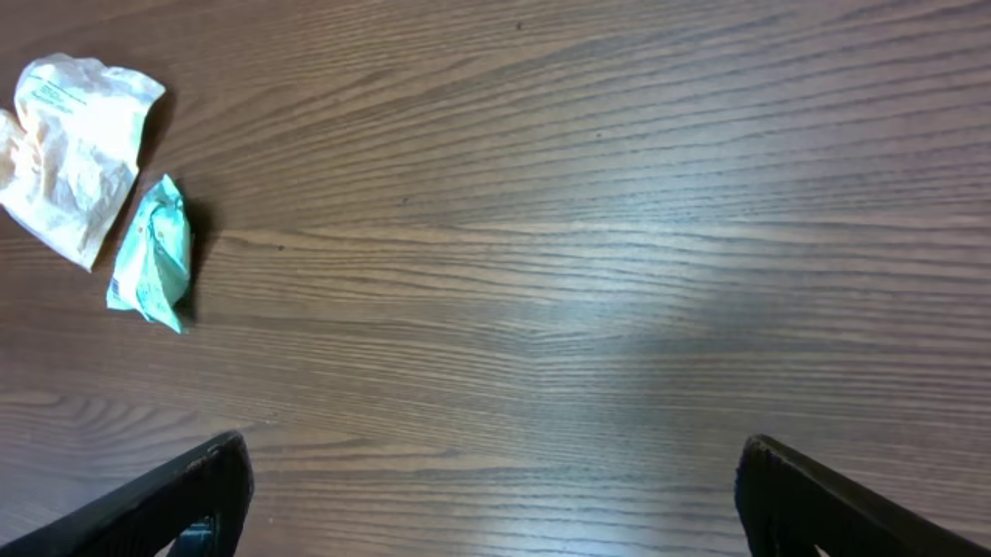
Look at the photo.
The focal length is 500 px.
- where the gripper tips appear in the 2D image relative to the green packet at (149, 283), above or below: below
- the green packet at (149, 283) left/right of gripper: left
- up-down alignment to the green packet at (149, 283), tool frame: down: 10.7 centimetres
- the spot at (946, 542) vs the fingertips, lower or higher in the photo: lower
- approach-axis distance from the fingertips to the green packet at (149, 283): 30.2 centimetres
